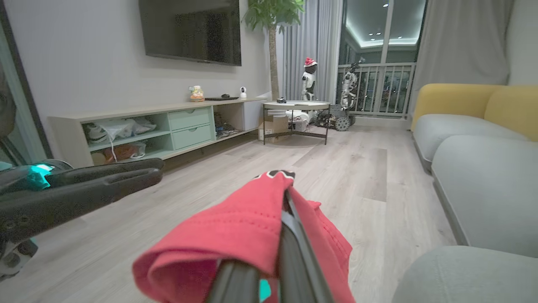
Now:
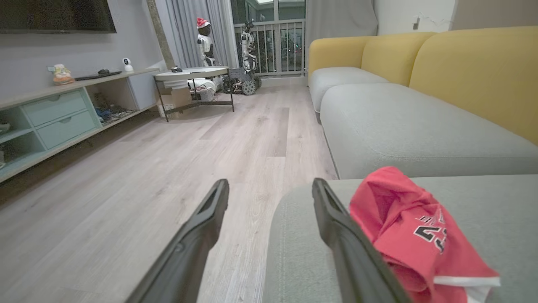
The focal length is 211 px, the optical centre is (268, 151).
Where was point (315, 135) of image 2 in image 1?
[423, 187]
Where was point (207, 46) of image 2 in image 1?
[310, 82]
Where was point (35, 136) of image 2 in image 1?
[169, 138]
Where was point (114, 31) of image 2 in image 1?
[240, 64]
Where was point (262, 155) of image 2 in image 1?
[358, 195]
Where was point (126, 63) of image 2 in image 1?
[242, 91]
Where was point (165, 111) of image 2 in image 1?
[265, 135]
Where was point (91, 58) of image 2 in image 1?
[218, 84]
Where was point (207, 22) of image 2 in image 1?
[314, 62]
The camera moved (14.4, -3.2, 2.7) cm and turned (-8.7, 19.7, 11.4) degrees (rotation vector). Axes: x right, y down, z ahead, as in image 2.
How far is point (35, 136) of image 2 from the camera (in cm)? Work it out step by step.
In image 1: (169, 138)
Lens distortion: too large to triangulate
Estimated depth ~ 125.2 cm
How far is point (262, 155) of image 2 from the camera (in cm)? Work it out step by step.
In image 1: (358, 195)
Lens distortion: small
With the camera's turn undone = (358, 195) rotated by (8.7, -19.7, -11.4) degrees = (283, 150)
Shift in x = 283 - 262 = 21 px
Pixels from centre = 283 - 268 = 15 px
Depth = (focal length * move right - pixels from centre * move ahead) / shift = (211 * 14.4 - 15 * 2.7) / 21 = (3038.4 - 40.5) / 21 = 2997.9 / 21 = 142.8 cm
